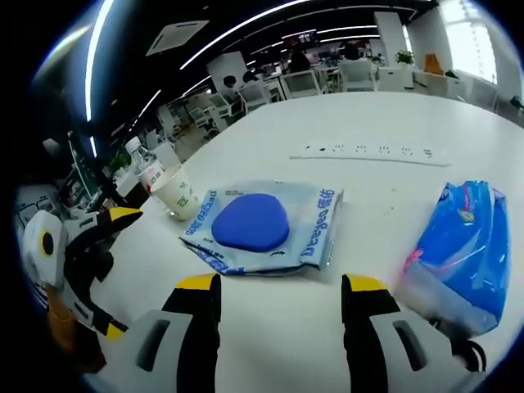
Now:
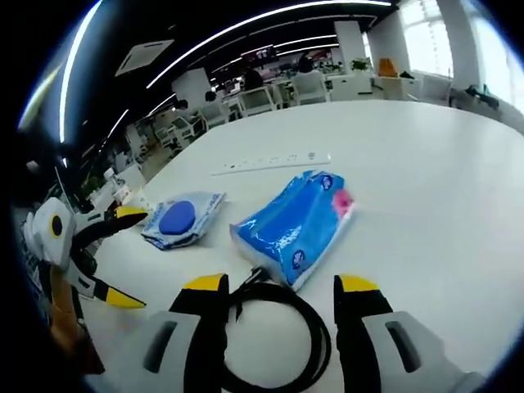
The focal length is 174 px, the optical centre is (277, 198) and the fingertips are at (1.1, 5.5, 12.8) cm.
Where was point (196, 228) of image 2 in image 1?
[312, 252]
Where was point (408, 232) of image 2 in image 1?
out of view
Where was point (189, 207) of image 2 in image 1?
[275, 206]
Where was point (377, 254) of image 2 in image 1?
out of view
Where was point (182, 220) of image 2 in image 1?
[266, 228]
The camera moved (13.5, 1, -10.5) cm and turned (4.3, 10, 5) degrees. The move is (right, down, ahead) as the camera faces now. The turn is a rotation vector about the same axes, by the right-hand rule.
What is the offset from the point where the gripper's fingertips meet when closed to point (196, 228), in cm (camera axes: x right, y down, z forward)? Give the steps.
Match in image 1: (312, 252)
Lens distortion: too large to triangulate
Depth: about 25.0 cm
Right of the camera: about -12.7 cm
Down from the camera: about 4.6 cm
From the fingertips = (right, down, depth) - fingertips = (-12.7, 4.6, 25.0) - (1.1, 5.5, 12.8) = (-13.8, -0.9, 12.2) cm
If I closed now, would that point be between the fingertips? no
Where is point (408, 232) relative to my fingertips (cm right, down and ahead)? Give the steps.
Match in image 1: out of view, so can't triangulate
Depth: about 16.8 cm
Right of the camera: about 16.4 cm
Down from the camera: about 4.2 cm
From the fingertips = (right, down, depth) - fingertips = (16.4, 4.2, 16.8) - (1.1, 5.5, 12.8) = (15.3, -1.3, 4.0) cm
If I closed now, would that point be between the fingertips? no
